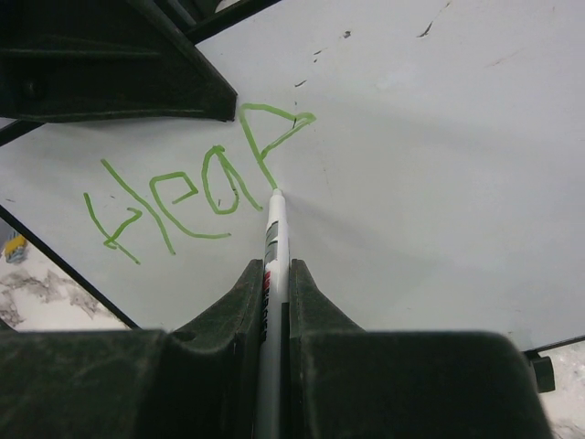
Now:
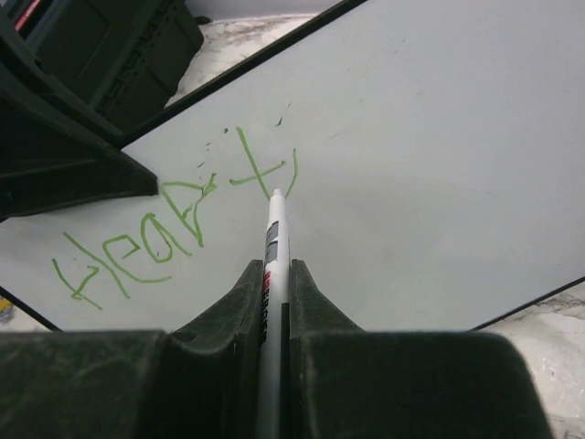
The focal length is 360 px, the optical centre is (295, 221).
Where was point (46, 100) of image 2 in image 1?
out of view
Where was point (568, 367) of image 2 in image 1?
out of view
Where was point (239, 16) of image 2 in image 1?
out of view
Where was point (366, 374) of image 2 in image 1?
on the gripper
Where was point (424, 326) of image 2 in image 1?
[514, 326]
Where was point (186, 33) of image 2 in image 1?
out of view
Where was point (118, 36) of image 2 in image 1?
out of view
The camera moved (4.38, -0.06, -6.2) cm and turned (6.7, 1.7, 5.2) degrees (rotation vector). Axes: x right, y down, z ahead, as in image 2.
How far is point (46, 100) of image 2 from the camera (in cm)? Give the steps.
Match in image 1: out of view, so can't triangulate
Depth ≈ 18.5 cm
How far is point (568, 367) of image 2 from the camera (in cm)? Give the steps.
Match in image 1: out of view, so can't triangulate
Depth ≈ 31.6 cm
